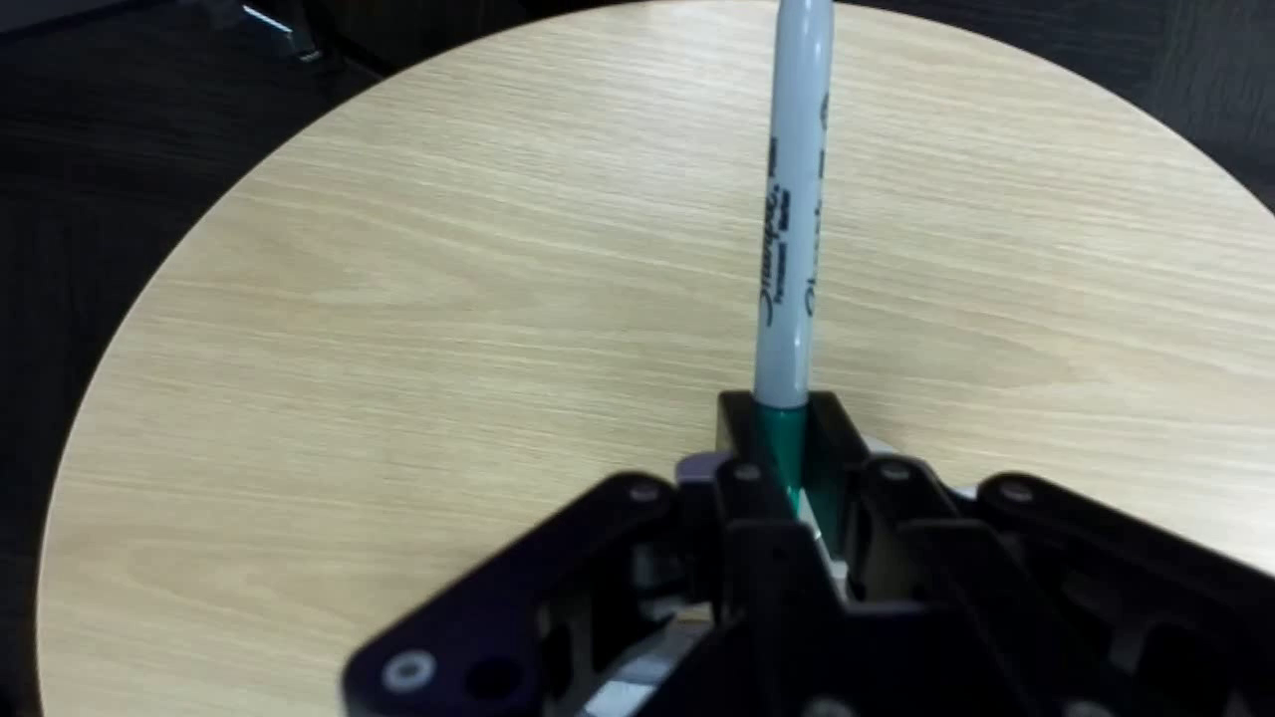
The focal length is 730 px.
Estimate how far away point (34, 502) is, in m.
1.320
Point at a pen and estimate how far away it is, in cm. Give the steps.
Position in the image: (785, 406)
Opposite edges: (762, 250), (817, 254)
Apparent size = sqrt((817 - 762)^2 + (254 - 250)^2) = 55 px
Actual size: about 1.1 cm
Distance from the camera = focal length * actual size / apparent size = 730 * 1.1 / 55 = 14.6 cm
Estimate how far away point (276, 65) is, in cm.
116.4
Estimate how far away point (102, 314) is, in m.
1.245
